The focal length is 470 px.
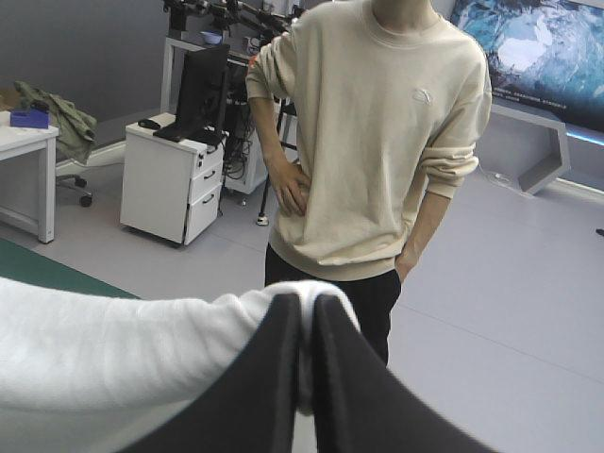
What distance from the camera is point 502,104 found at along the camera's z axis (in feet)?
11.683

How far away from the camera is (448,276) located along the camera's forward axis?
9.085 ft

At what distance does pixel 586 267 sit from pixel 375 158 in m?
3.018

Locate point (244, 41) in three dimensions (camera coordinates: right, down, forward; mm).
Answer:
(-318, -930, 2673)

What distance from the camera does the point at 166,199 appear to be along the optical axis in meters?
2.345

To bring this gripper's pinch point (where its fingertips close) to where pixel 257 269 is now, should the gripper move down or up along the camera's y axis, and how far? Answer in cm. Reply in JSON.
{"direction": "down", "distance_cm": 31.4}

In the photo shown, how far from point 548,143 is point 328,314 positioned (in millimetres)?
4387

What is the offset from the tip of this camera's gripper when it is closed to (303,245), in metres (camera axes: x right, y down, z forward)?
(0.005, 0.060, 0.922)

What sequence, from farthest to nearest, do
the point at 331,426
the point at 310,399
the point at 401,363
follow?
the point at 401,363 > the point at 310,399 > the point at 331,426

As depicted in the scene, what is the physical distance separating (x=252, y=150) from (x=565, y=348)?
202.4cm

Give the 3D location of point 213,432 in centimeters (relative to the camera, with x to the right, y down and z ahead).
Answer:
(-1.2, 3.0, 6.3)

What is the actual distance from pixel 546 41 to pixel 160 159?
2.800m

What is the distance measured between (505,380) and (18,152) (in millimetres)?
2271

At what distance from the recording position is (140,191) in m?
2.370

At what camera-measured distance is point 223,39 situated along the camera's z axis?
8.951ft

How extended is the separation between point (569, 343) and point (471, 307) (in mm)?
504

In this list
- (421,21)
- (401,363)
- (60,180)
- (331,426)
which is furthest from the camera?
(60,180)

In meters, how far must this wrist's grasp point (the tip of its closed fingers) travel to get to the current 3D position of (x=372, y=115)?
0.811

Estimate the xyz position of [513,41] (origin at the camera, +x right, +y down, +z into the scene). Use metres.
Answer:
(1.536, -1.181, 3.392)

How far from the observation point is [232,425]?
65mm

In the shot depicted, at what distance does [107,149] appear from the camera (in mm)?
3160

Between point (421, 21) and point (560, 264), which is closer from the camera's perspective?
point (421, 21)

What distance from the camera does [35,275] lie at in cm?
98.1

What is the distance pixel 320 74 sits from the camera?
0.915 m

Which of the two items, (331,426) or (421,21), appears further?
(421,21)

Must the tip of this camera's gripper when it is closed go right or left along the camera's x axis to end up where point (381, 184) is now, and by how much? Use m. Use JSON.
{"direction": "right", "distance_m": 0.163}

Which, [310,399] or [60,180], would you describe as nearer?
[310,399]
